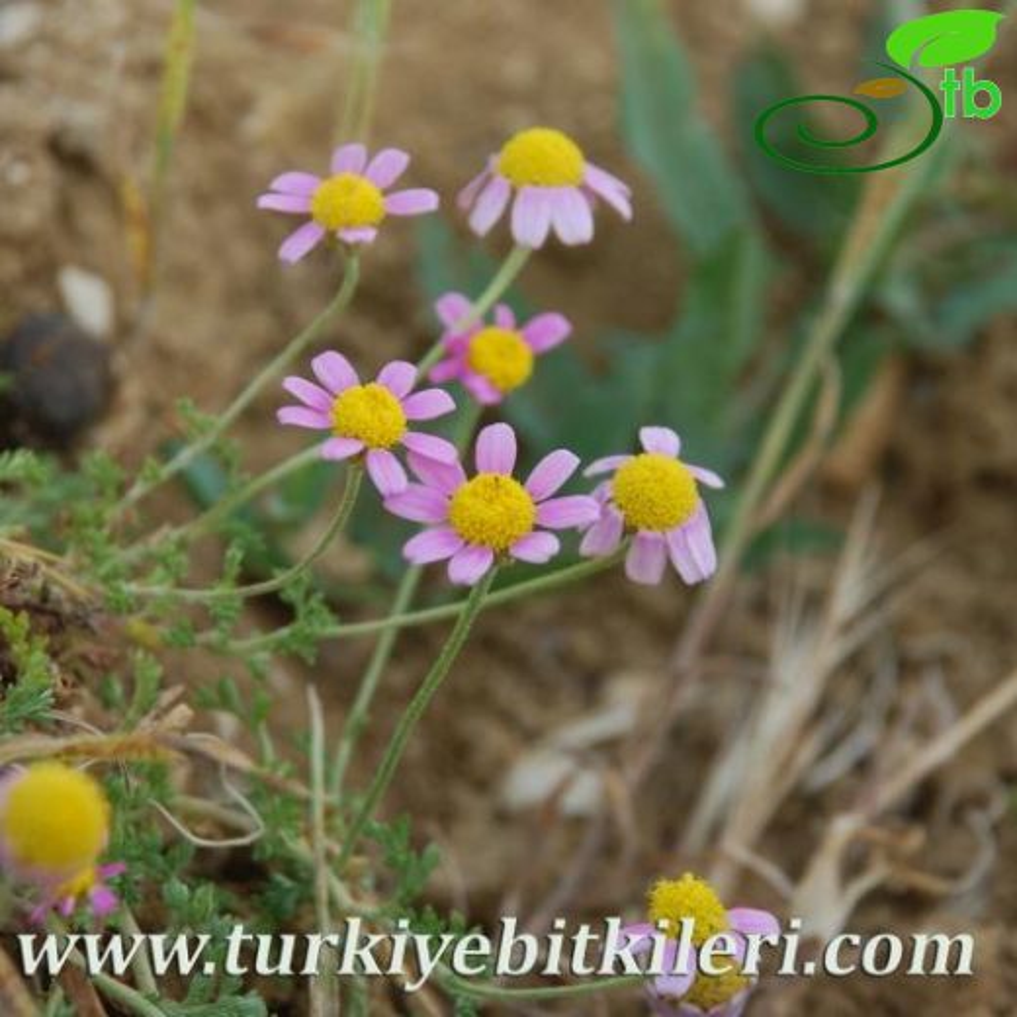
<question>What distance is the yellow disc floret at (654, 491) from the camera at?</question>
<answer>273 mm</answer>
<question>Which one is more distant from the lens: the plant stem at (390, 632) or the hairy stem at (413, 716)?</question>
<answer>The plant stem</answer>
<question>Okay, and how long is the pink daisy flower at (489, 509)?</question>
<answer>21 mm</answer>
